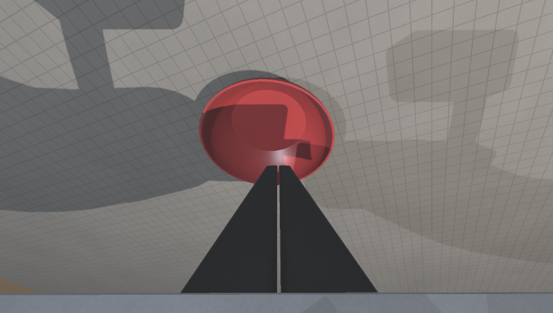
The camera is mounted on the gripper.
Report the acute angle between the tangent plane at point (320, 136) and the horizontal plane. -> 47°
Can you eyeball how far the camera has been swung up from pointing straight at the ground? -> 43°
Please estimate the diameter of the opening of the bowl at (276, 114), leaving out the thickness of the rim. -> 3.2 in
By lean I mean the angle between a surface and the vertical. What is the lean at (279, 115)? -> 90°
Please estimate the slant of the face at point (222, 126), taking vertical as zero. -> 50°
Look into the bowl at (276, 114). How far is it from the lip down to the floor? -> 0.8 in
